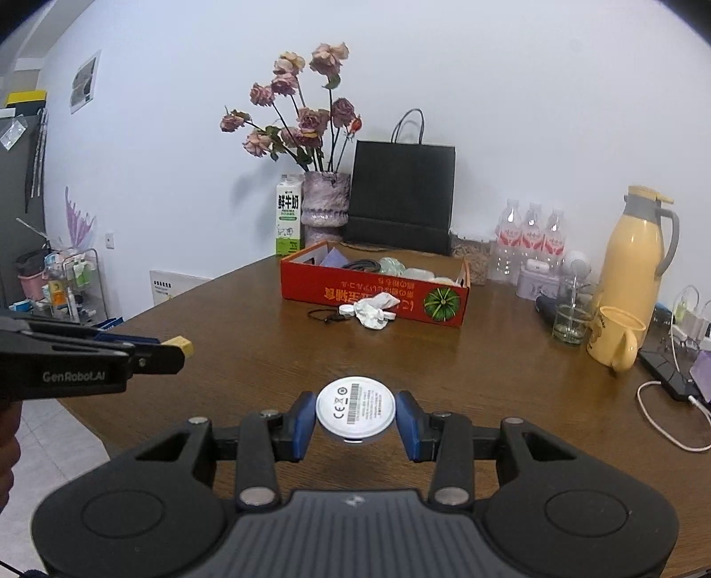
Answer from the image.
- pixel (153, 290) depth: 1330 mm
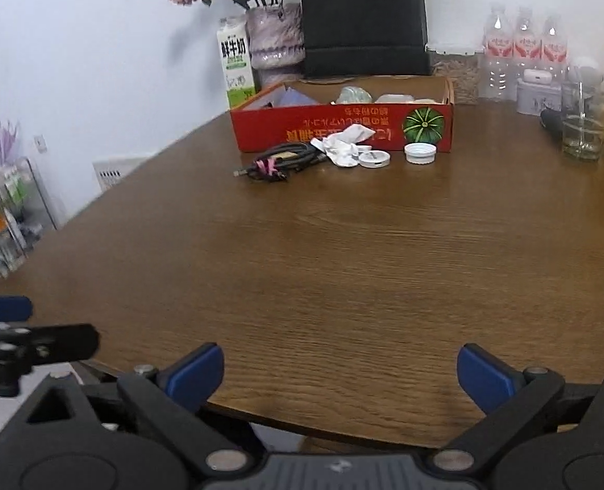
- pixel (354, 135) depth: 507 mm
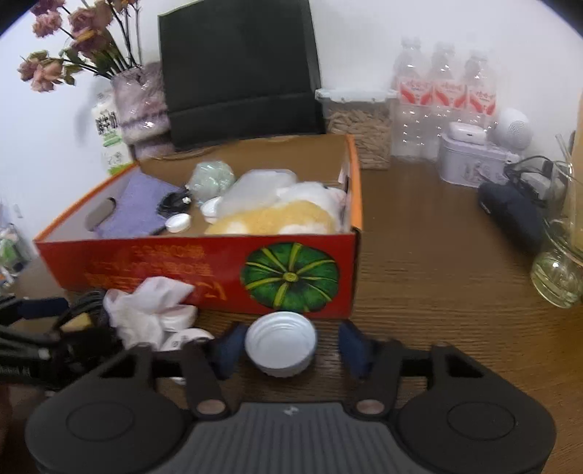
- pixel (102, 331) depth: 163 mm
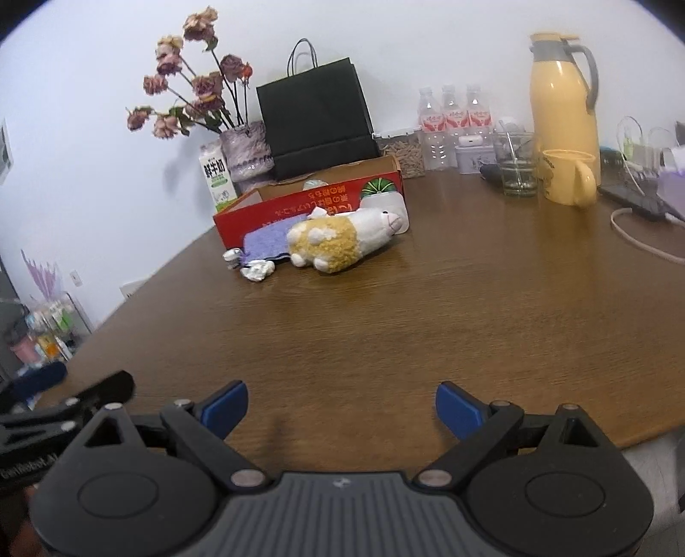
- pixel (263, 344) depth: 280 mm
